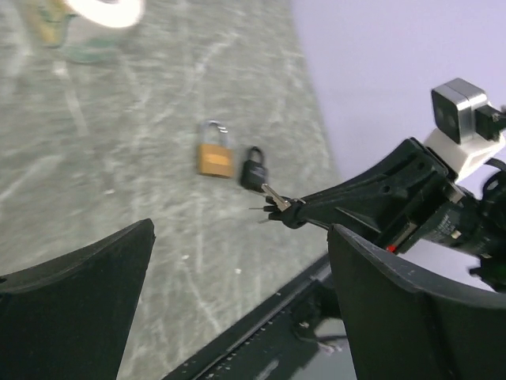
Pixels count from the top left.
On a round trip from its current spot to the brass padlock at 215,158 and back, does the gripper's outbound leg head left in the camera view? yes
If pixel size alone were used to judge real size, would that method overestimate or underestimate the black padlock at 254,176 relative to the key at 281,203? underestimate
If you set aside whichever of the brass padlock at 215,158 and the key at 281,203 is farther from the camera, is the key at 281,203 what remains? yes
